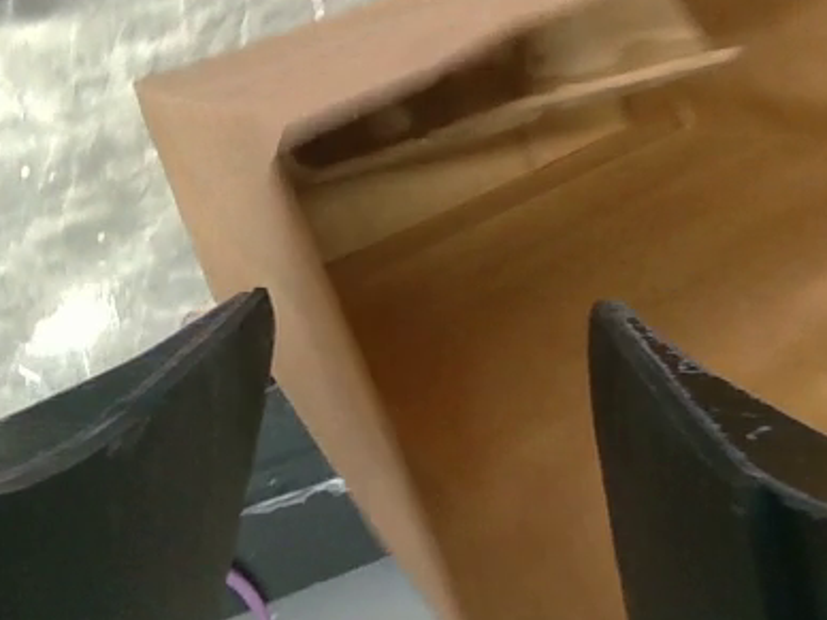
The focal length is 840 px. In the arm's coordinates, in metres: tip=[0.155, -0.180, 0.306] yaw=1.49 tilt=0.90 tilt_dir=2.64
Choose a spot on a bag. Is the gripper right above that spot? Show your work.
Bag: at (785, 122)
Where the gripper would land: (186, 202)
Error right in the image ≈ 0.219 m
Error up in the image ≈ 0.040 m
Image right, in the arm's axes = (cos(yaw), sin(yaw)) = (cos(1.49), sin(1.49)) = (0.081, 0.997)
Image up, in the arm's axes = (-sin(yaw), cos(yaw)) = (-0.997, 0.081)
Move = error right · image right + error up · image up = 0.219 · (0.081, 0.997) + 0.040 · (-0.997, 0.081) = (-0.022, 0.222) m
Target = tip + move = (0.155, -0.180) + (-0.022, 0.222) = (0.133, 0.042) m
Length of the move = √((-0.022)² + 0.222²) = 0.223 m
Lined up (within 0.02 m)? 0.223 ≥ 0.02, so no
